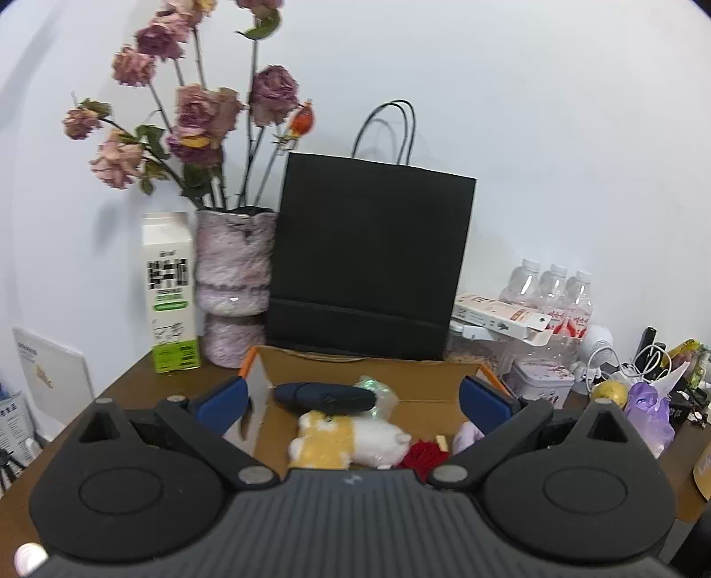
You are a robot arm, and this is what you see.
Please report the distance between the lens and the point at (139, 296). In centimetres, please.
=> Roughly 59.7 centimetres.
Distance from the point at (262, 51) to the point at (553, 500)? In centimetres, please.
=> Roughly 65.3 centimetres.
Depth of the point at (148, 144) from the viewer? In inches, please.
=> Roughly 14.9 inches.
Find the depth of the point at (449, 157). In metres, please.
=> Roughly 0.499 metres.
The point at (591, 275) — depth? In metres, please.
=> Roughly 0.506 metres.
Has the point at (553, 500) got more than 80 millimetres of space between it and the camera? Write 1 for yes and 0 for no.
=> 0
